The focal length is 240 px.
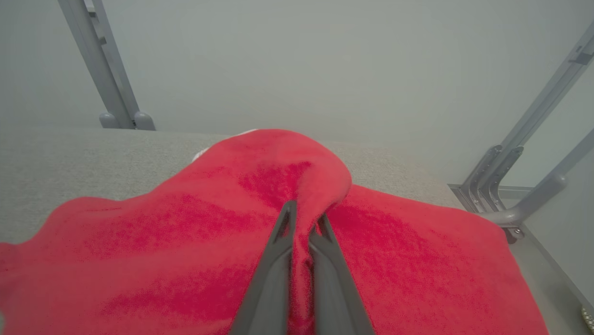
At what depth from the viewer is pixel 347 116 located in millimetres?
507

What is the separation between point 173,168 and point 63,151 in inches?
4.72

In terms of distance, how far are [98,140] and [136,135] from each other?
39mm

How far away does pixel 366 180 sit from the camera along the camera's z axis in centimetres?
27.4

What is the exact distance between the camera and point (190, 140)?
296 millimetres

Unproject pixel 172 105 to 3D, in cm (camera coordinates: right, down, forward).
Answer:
(-24.2, -11.9, 47.1)

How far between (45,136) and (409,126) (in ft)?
1.984

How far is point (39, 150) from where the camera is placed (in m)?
0.240

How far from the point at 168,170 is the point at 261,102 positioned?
27.3cm

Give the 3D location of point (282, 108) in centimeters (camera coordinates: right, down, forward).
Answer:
(-2.9, -11.6, 48.1)

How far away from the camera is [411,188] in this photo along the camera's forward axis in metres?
0.275

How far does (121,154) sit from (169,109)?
25.3 cm

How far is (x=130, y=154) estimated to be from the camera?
0.255 metres

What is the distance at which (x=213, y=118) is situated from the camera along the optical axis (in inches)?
19.13

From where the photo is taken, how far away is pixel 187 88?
452 millimetres

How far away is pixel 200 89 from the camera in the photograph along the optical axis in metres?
0.453

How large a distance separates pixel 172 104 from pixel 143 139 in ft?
0.706

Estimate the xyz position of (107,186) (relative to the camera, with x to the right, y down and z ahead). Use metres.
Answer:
(-0.171, 0.017, 0.212)
